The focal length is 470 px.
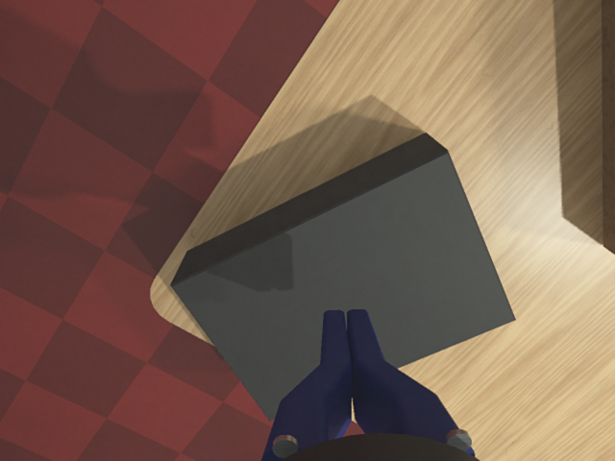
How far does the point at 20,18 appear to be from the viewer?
17.8 cm

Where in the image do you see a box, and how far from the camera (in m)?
(347,258), 0.184 m

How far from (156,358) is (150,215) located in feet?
0.263

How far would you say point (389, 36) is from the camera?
18.3cm

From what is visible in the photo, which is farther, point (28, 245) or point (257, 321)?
point (28, 245)

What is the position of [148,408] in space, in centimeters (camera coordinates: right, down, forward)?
(-8.7, 9.8, 25.6)

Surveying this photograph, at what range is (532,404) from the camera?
0.851ft

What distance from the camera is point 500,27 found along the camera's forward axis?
18.2cm

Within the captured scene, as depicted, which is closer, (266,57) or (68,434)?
(266,57)

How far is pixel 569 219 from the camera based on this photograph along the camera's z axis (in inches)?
8.47

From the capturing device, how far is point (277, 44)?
18.4 cm

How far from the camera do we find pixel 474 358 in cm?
24.6

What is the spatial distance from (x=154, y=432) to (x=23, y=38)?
0.678 feet

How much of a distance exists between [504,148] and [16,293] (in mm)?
237

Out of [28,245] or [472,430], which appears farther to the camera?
[472,430]

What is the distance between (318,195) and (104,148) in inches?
3.68

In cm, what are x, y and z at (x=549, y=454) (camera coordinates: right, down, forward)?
(14.2, 13.2, 27.5)

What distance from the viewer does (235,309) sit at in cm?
19.2
